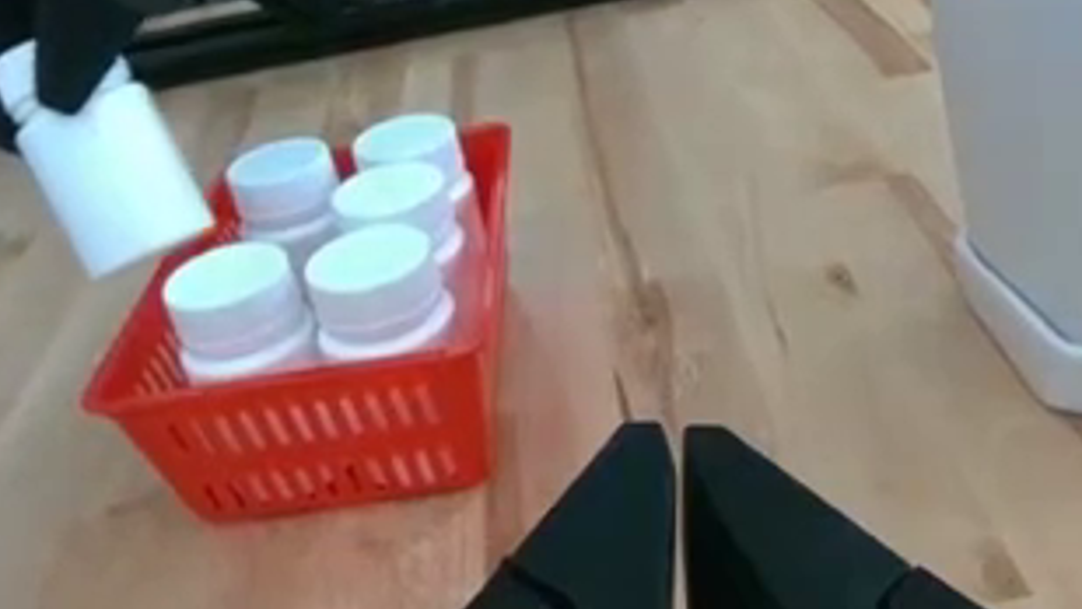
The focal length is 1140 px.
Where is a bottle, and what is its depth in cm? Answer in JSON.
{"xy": [99, 155], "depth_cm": 32.5}
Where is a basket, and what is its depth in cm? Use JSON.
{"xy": [334, 435], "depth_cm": 31.4}
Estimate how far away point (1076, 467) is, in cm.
30.2
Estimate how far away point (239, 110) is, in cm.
66.0
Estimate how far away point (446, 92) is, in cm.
62.4
